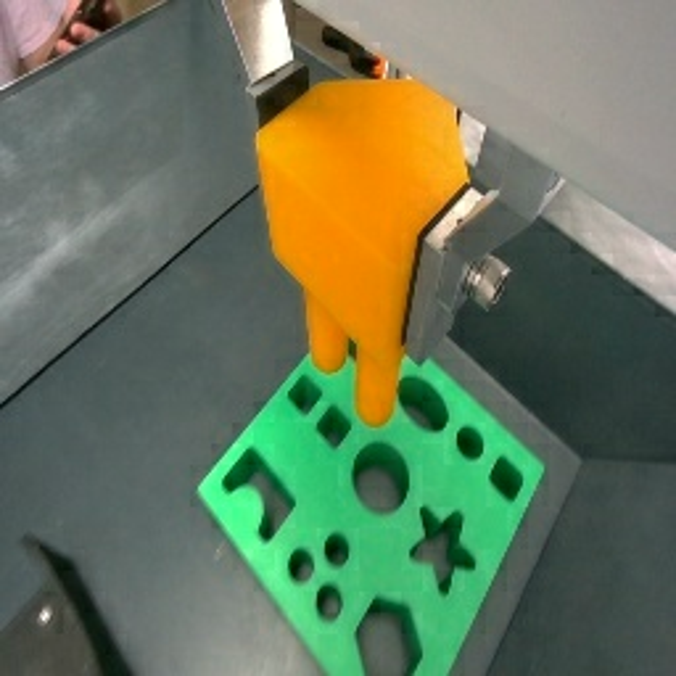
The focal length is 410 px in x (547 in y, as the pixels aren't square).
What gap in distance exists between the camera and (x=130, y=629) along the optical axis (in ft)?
1.204

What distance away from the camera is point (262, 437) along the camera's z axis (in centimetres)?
39.4

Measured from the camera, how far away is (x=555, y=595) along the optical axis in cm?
36.1

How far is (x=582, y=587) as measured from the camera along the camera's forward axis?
35.1 centimetres

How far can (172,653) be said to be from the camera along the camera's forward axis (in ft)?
1.182

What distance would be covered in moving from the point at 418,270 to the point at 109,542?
0.401 metres

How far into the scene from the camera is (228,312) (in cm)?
51.6

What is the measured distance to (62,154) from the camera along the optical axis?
481 mm

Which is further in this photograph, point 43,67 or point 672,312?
point 43,67

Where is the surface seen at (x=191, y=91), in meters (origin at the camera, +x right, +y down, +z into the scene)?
(-0.188, -0.251, 0.554)

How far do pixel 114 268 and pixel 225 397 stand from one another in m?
0.193

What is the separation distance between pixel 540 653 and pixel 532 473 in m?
0.111

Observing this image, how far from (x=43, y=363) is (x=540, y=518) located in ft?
1.832

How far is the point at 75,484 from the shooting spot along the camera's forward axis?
16.58 inches

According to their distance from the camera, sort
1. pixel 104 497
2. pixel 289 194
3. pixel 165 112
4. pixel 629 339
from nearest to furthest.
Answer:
1. pixel 289 194
2. pixel 629 339
3. pixel 104 497
4. pixel 165 112

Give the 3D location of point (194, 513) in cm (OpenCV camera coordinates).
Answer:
(-13.7, 13.2, 41.2)

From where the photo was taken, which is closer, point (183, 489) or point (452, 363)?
point (183, 489)

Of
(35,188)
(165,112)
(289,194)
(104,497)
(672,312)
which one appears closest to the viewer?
(289,194)

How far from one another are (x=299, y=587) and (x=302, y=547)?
24 millimetres

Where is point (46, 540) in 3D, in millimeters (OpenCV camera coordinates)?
(-277, 148, 398)

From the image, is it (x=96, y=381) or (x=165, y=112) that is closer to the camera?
(x=96, y=381)

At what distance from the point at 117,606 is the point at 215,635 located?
0.308 ft

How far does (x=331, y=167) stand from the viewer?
136 millimetres
